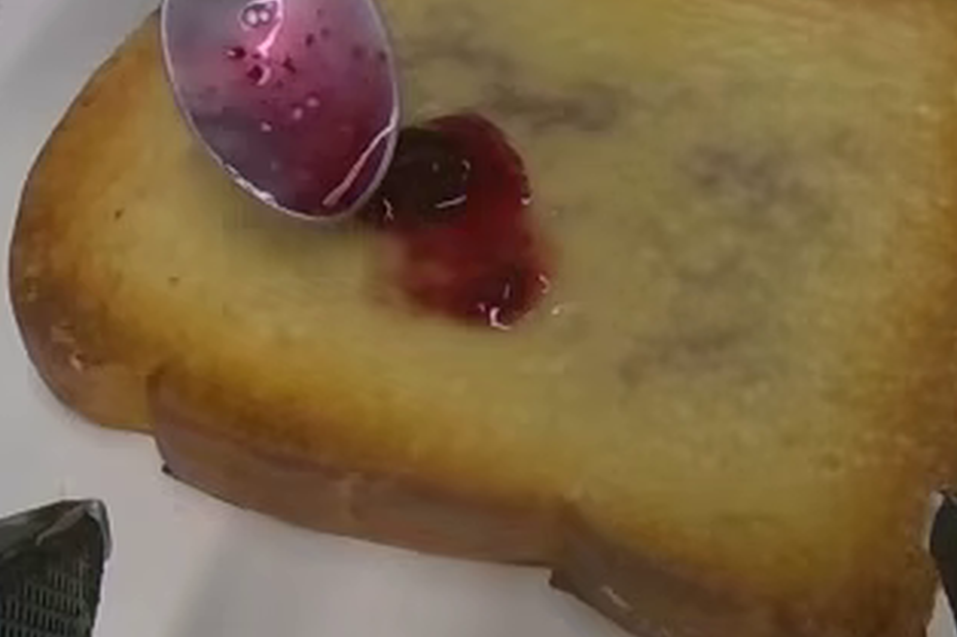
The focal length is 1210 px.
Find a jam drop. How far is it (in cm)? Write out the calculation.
Position in the image: (455, 196)
Edge pixels: (402, 240), (529, 208)
Size in pixels = sqrt((529 - 402)^2 + (240 - 208)^2) = 131 px
Real size: about 1.7 cm
Distance from the camera = focal length * real size / size in pixels = 1210 * 1.7 / 131 = 15.7 cm
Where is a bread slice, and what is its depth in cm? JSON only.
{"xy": [787, 156], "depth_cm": 15.2}
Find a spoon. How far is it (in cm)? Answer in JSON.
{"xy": [272, 25], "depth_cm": 13.7}
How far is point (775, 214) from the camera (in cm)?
14.7
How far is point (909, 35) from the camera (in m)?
0.161
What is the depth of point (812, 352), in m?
0.135
